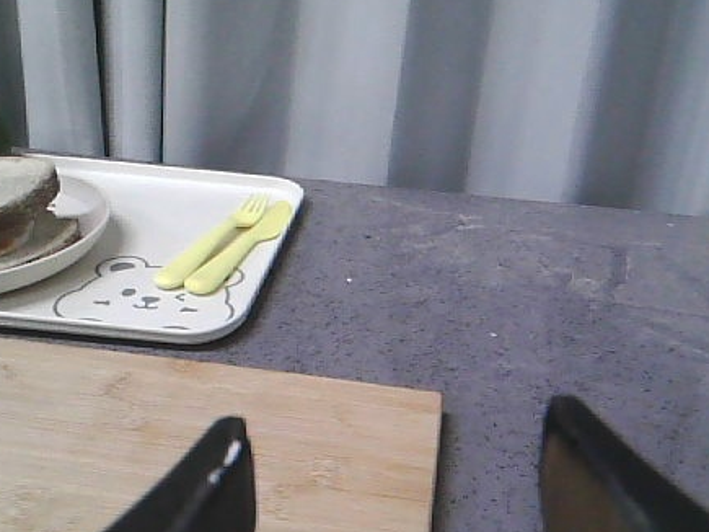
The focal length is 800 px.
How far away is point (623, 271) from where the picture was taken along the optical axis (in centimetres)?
62.0

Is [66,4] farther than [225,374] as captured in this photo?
Yes

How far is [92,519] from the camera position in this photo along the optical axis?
35.2cm

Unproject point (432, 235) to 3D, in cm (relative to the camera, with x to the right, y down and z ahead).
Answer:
(6.5, -2.5, 66.6)

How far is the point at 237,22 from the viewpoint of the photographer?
0.74m

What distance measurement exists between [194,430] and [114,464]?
4.1 centimetres

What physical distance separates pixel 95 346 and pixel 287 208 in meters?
0.23

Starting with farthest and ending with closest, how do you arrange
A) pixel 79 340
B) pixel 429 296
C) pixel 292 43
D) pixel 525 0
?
pixel 292 43 → pixel 525 0 → pixel 429 296 → pixel 79 340

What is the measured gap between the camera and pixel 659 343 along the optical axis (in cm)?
52.9

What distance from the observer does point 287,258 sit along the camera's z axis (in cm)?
61.3

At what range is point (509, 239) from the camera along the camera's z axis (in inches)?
26.25

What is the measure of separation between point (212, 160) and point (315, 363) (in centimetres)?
37.1

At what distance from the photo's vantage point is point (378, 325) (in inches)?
20.98

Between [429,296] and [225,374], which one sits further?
[429,296]

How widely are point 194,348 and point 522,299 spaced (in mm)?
234

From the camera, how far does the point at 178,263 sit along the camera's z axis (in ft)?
1.89

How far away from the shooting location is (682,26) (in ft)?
2.24

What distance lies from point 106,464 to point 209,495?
1.034 feet

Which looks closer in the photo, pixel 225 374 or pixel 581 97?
pixel 225 374

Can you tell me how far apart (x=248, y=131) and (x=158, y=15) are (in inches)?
5.32

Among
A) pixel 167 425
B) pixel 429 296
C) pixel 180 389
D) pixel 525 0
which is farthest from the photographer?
pixel 525 0

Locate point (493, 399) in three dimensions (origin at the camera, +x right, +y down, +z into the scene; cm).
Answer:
(8.1, 7.7, 46.6)

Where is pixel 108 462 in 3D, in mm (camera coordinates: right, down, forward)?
(-114, 91, 383)
